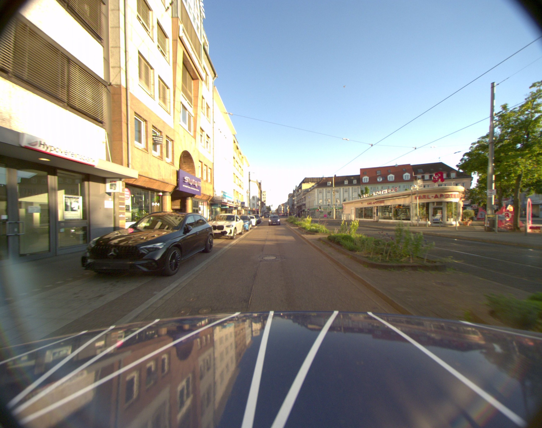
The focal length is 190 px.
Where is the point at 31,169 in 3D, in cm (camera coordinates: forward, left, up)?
(578, 732, 140)

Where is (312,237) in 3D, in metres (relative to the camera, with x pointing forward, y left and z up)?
(12.22, -2.57, -1.39)

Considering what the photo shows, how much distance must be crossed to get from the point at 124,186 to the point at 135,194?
13.9 ft

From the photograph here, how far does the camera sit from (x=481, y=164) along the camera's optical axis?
14.6 m

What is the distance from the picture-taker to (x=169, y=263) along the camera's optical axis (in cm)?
476

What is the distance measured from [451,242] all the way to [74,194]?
18243mm

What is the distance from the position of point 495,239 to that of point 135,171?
805 inches

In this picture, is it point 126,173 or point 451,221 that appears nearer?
point 126,173

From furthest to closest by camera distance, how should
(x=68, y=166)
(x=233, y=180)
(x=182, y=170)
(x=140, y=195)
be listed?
(x=233, y=180) → (x=182, y=170) → (x=140, y=195) → (x=68, y=166)

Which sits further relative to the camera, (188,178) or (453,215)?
(453,215)

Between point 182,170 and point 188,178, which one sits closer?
point 188,178

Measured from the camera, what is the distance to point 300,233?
49.0ft

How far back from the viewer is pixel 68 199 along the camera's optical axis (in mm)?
7825

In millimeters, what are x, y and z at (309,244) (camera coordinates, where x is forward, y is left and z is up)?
(9848, -1914, -1456)

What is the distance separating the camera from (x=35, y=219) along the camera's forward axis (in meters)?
7.08

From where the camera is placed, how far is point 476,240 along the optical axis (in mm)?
10084

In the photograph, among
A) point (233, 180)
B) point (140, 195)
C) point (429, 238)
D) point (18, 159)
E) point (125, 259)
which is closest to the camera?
point (125, 259)

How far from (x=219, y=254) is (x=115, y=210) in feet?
17.5

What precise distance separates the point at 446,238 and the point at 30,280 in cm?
1779

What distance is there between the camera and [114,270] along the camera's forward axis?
3.99 metres

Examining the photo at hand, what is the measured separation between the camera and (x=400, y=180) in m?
59.3

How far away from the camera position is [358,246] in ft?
24.1

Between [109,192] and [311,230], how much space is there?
11.5m
